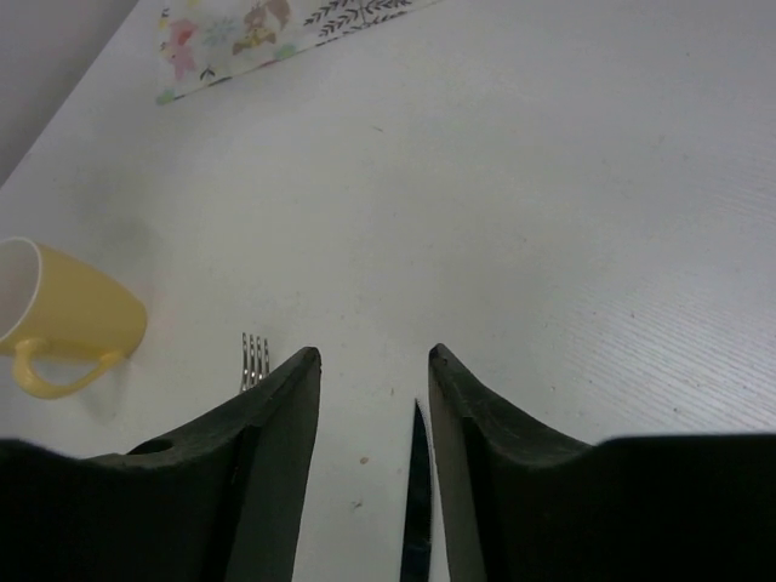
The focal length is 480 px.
Of the gripper's left or right sides in the wrist camera view, which one has the yellow cup?

left

If the gripper pulled the yellow cup sideways toward itself, which way would the yellow cup slide, left or right, from the camera's view?

right

